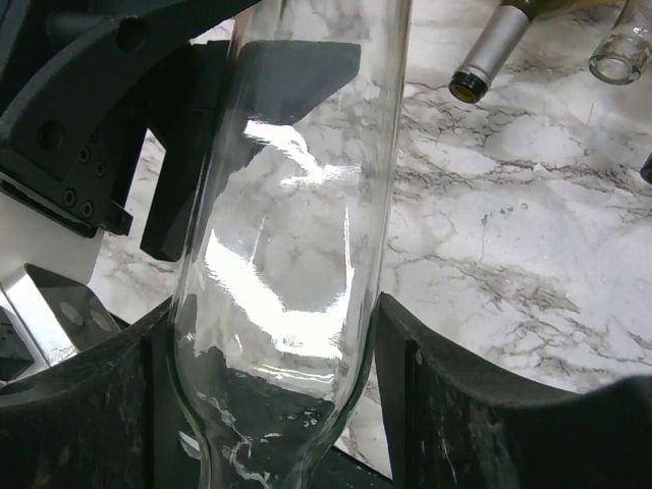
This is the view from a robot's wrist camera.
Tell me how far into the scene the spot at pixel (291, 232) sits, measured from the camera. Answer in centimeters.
approximately 12.3 centimeters

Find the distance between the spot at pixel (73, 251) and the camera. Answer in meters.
approximately 0.156 meters

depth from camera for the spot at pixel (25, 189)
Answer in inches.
approximately 4.6 inches

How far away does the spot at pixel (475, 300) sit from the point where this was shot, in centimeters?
approximately 40.3 centimeters

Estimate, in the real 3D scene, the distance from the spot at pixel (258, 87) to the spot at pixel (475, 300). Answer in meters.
approximately 0.326 meters

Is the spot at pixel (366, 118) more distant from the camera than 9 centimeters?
yep

